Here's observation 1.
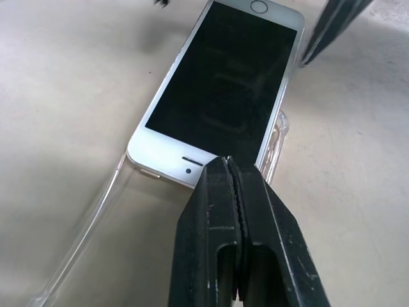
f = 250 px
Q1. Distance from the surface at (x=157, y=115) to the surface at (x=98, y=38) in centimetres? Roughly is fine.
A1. approx 7 cm

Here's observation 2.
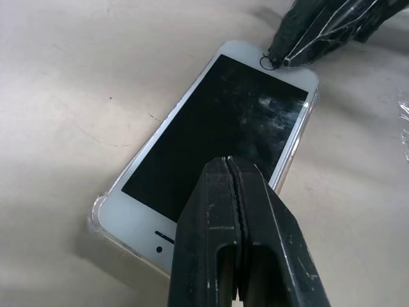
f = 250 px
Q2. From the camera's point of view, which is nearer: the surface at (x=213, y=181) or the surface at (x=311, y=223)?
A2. Should be the surface at (x=213, y=181).

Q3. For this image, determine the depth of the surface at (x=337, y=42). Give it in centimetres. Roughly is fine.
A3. 13 cm or so.

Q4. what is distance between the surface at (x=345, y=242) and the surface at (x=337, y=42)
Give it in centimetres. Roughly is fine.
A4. approx 10 cm

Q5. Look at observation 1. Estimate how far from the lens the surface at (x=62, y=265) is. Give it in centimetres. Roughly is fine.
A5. Depth: 9 cm.

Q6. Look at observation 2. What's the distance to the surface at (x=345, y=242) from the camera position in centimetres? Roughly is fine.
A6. The camera is 10 cm from the surface at (x=345, y=242).

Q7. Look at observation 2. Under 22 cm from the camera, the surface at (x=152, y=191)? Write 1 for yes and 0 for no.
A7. 1

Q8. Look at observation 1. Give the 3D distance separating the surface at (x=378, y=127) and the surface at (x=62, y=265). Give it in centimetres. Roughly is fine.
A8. ~16 cm

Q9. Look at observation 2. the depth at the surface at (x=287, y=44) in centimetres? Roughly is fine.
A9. It's 12 cm away.

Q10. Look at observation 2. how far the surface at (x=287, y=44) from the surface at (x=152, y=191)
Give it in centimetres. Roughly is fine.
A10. 9 cm or so.

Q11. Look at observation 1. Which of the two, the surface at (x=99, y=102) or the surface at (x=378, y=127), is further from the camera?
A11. The more distant is the surface at (x=378, y=127).

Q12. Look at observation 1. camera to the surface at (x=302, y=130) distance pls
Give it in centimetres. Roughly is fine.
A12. Depth: 13 cm.

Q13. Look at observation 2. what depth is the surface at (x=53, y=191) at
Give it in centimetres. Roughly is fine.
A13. I'd estimate 10 cm.

